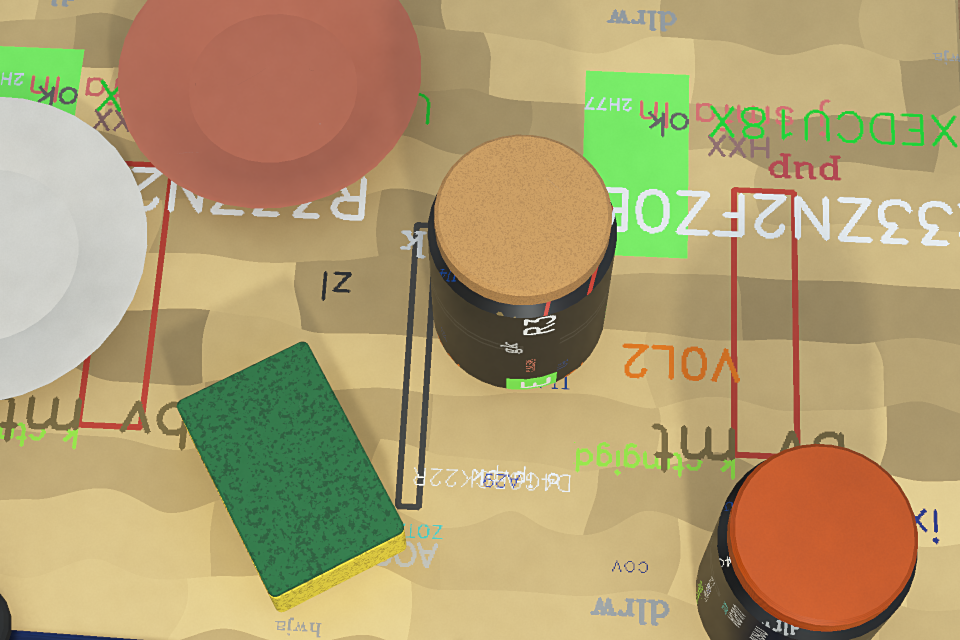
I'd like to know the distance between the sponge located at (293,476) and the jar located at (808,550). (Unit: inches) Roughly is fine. approx 10 inches
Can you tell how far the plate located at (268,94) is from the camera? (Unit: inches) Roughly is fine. Its depth is about 41 inches.
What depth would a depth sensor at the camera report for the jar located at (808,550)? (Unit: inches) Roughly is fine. 32 inches.
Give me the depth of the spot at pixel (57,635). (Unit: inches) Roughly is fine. Looks like 36 inches.
